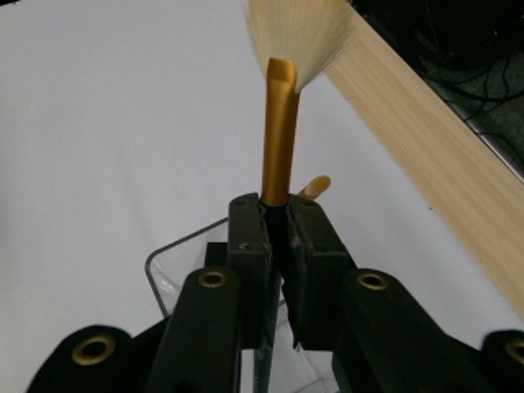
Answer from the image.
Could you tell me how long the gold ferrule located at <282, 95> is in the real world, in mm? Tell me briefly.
Maybe 37 millimeters.

